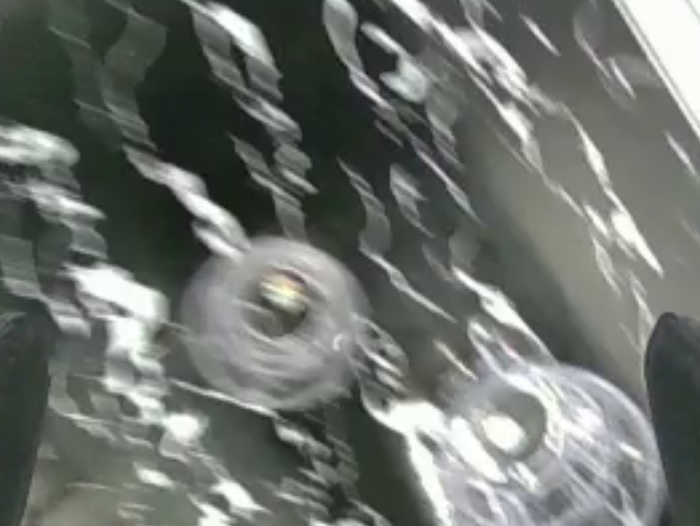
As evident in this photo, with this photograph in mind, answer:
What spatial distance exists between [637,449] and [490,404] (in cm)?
7.0

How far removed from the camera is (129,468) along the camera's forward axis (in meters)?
0.47

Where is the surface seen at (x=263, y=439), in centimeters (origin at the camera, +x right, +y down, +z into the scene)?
(-3.9, 7.8, 47.4)

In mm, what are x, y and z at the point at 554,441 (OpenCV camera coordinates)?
(92, 80, 476)

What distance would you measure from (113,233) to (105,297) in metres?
0.03

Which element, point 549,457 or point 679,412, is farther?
point 549,457

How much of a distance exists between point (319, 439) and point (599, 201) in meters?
0.17

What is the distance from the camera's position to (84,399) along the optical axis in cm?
47.0

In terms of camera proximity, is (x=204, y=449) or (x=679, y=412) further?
(x=204, y=449)

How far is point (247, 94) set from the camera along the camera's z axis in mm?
463

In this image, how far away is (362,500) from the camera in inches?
18.79

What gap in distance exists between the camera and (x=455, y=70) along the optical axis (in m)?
0.47

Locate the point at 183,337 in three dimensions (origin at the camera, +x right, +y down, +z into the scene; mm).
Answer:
(-74, 33, 469)

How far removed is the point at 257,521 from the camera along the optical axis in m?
0.48

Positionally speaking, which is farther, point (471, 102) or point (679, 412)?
point (471, 102)

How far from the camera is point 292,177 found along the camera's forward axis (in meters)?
0.47

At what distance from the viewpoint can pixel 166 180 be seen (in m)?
0.46

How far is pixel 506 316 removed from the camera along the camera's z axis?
1.554 feet

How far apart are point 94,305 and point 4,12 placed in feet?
0.45

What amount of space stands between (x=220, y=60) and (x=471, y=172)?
0.12 m

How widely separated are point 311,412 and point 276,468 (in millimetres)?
30
